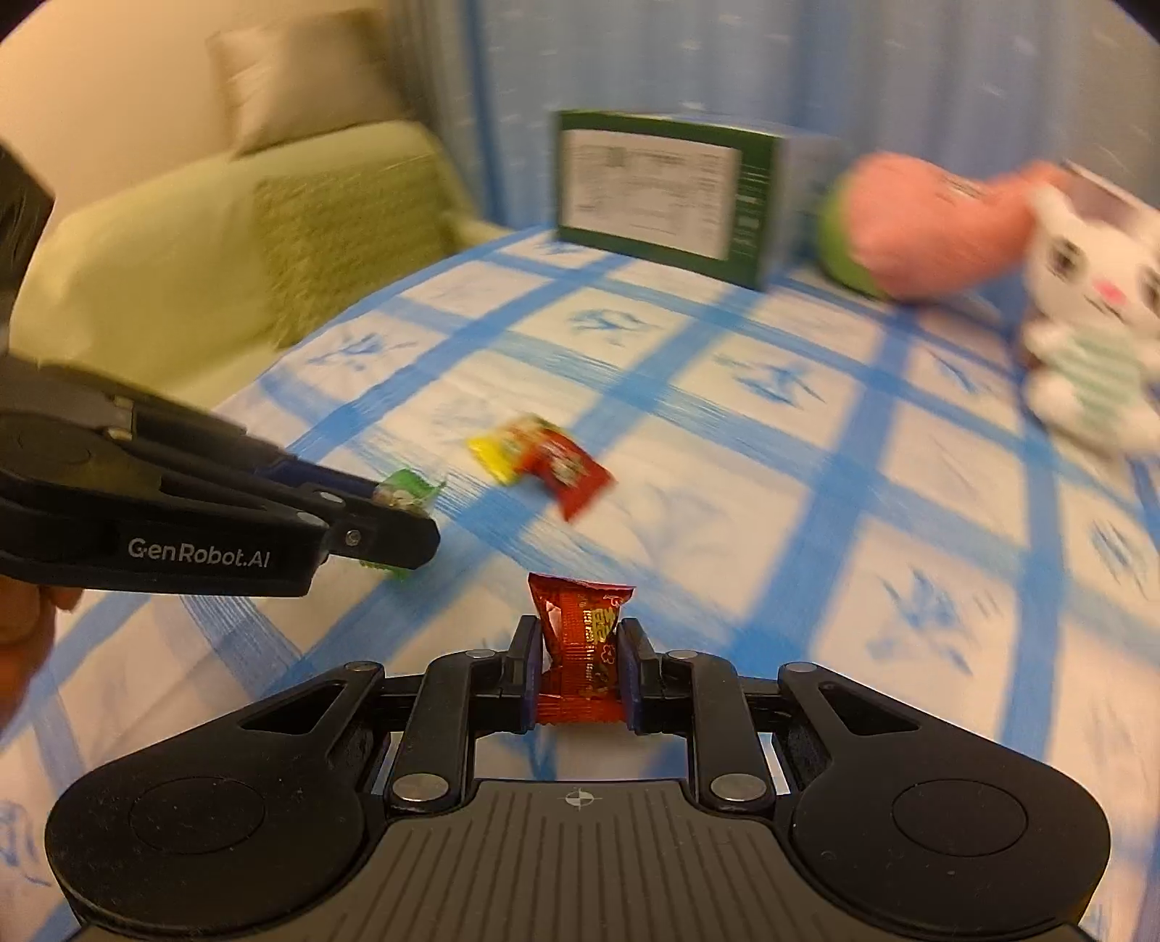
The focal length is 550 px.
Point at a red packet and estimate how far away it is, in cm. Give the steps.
Pixel: (557, 459)
Edges: (537, 443), (590, 500)
Size in the image = √((590 - 537)² + (500 - 443)²) = 78 px
True size ≈ 3.3 cm
Depth = focal length · true size / size in the image = 550 · 3.3 / 78 = 23.3 cm
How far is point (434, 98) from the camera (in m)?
1.032
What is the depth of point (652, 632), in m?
0.185
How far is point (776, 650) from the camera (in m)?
0.178
